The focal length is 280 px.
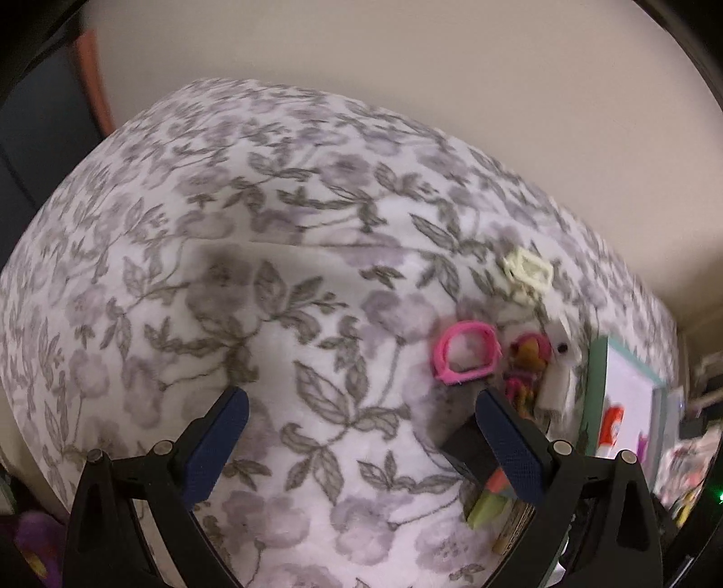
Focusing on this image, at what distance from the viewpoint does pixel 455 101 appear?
319mm

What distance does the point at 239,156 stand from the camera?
281mm

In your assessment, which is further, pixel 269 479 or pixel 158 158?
pixel 158 158

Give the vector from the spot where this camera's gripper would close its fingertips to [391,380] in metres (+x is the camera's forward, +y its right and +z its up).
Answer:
(0.076, 0.024, -0.018)

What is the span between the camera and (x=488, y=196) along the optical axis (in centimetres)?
31.1

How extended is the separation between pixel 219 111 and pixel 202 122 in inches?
1.50

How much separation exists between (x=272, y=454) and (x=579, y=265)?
1.383 feet

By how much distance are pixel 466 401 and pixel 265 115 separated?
0.450 metres

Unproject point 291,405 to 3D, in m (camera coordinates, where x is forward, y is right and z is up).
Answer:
(0.189, -0.050, -0.068)

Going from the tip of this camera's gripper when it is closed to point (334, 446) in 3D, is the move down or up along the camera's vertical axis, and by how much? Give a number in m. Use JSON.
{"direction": "down", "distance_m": 0.062}

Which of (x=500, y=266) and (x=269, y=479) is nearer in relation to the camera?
(x=269, y=479)

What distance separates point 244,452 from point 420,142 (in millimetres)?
412

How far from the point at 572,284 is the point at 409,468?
0.967ft

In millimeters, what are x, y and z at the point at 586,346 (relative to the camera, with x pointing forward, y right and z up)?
(249, 270, -43)

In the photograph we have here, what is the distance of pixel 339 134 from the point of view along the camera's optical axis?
31.8 cm

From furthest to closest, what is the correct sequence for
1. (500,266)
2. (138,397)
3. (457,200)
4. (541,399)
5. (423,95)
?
(423,95) → (457,200) → (500,266) → (541,399) → (138,397)

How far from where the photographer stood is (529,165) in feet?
1.118

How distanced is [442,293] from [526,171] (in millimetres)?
307

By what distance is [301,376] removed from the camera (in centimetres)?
19.8

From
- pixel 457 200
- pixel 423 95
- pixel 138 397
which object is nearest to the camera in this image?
pixel 138 397

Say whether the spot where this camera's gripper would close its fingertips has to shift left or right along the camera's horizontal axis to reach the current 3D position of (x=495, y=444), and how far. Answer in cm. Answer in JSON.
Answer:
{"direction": "right", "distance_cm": 5.3}

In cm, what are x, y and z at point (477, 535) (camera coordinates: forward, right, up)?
(16.2, 9.9, -19.0)

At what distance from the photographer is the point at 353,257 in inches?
9.55

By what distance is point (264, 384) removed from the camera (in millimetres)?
191

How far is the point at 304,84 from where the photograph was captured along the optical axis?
0.379 metres

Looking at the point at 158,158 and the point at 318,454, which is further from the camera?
the point at 158,158

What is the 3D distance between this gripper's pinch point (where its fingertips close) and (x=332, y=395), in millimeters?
74
